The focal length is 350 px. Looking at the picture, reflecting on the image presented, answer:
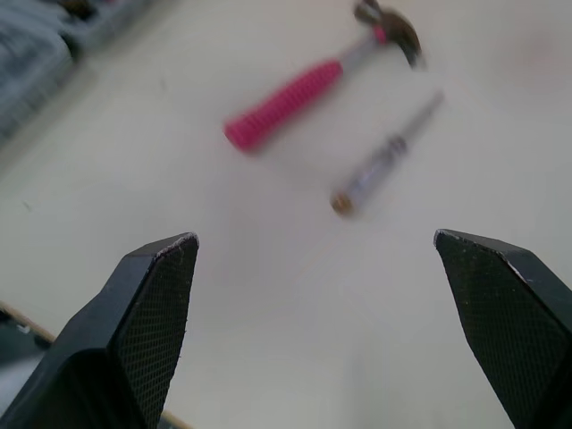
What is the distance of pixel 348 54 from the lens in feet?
0.91

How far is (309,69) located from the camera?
25.1 cm

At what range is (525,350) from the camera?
0.213 ft

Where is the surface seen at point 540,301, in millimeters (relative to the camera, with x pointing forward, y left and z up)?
(62, -46, -15)

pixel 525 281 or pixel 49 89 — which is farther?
pixel 49 89

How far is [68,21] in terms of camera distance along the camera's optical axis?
0.27 meters

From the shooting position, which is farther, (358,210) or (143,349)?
(358,210)

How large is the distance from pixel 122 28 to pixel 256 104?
0.12 meters

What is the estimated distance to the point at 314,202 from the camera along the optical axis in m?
0.22

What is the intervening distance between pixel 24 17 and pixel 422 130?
0.31 m

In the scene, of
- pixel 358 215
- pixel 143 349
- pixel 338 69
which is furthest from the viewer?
pixel 338 69

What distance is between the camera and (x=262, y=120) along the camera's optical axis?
0.23 m

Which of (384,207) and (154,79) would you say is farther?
(154,79)

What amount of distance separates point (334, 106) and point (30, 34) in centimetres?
23.0

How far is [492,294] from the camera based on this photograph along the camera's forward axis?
0.07 m

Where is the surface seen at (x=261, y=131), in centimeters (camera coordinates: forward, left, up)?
(23.3, 1.6, 5.6)

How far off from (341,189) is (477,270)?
0.495 feet

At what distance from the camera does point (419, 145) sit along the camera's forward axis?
0.801 feet

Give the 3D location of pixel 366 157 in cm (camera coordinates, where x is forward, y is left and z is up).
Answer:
(23.8, -5.6, 4.0)

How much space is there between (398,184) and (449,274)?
0.14 metres

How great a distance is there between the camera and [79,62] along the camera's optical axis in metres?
0.26

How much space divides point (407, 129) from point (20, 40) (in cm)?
29.1

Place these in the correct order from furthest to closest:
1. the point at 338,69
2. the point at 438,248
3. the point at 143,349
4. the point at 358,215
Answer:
the point at 338,69 → the point at 358,215 → the point at 438,248 → the point at 143,349
